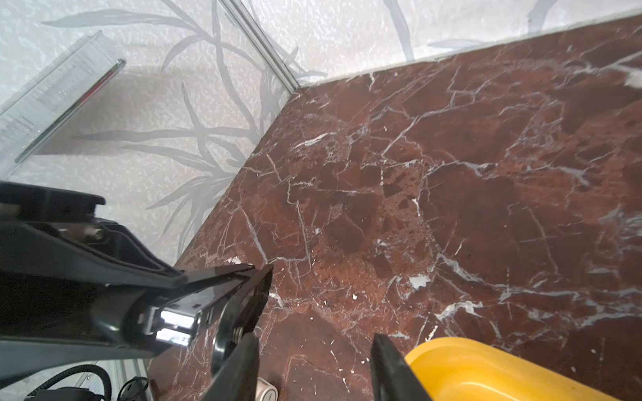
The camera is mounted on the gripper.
Input: Estimate the distance from the camera to point (60,243).
Output: ~12.5 cm
Input: What's the camera's distance to point (556,371)?
Output: ~20.5 cm
Input: Say the depth of point (407,277).
Output: ~30.2 cm
Input: Work out how far point (231,216) is from the camera's viewpoint.
Output: ~60.0 cm
